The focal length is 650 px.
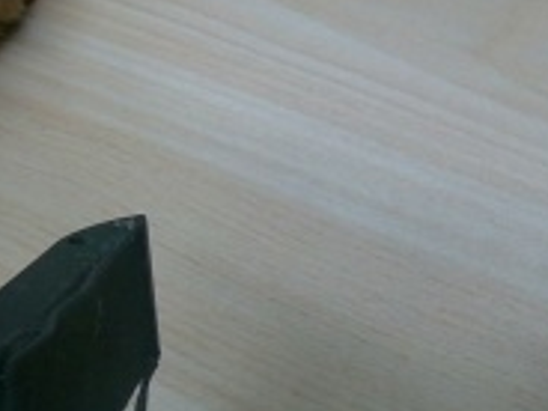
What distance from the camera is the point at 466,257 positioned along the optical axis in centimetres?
12.7

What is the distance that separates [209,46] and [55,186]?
0.165 ft

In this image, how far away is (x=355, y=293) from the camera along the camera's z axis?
12.9 centimetres

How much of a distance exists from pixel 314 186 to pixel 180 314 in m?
0.039

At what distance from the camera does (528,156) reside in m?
0.135

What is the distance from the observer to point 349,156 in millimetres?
144

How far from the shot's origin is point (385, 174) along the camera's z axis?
5.50 inches

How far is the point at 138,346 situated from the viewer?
0.088m

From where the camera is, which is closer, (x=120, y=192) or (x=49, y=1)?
(x=120, y=192)

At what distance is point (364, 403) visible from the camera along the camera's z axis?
11.9cm

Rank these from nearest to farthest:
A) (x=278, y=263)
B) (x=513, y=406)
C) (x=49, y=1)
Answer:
(x=513, y=406) → (x=278, y=263) → (x=49, y=1)

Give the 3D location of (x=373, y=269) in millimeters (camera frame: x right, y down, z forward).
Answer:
(21, 13, 130)

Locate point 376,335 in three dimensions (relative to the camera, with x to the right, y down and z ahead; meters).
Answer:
(0.020, 0.025, 0.124)

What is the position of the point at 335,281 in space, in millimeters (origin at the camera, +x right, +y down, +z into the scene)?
(13, 15, 131)

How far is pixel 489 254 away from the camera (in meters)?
0.127

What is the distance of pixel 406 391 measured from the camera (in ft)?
0.387

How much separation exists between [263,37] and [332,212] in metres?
0.053

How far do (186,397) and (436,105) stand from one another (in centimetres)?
8.2

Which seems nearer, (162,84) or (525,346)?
(525,346)

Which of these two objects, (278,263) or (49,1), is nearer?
(278,263)

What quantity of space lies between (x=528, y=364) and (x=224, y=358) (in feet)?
0.191

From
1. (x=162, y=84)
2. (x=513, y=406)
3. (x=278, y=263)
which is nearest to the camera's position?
(x=513, y=406)

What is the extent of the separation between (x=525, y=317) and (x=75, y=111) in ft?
0.377
